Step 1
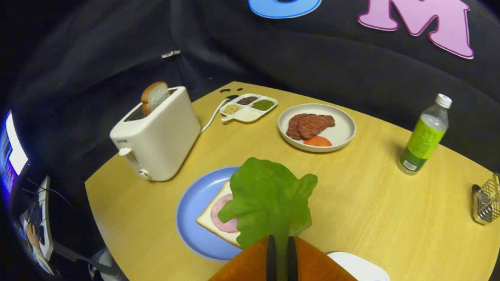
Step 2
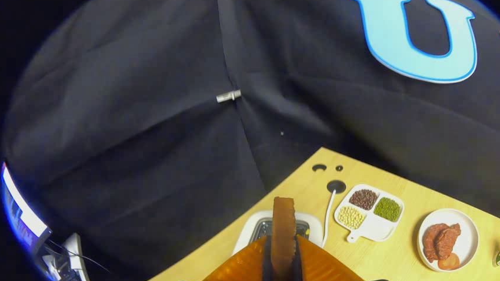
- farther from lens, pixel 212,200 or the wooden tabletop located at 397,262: Pixel 212,200
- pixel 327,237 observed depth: 36.5 cm
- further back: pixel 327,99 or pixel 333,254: Pixel 327,99
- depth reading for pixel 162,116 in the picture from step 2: 65.7 cm
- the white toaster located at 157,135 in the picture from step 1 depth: 37.9 cm
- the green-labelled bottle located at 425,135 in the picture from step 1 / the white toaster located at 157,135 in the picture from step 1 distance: 54.0 cm
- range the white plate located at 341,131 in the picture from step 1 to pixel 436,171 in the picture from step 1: 28.9 cm
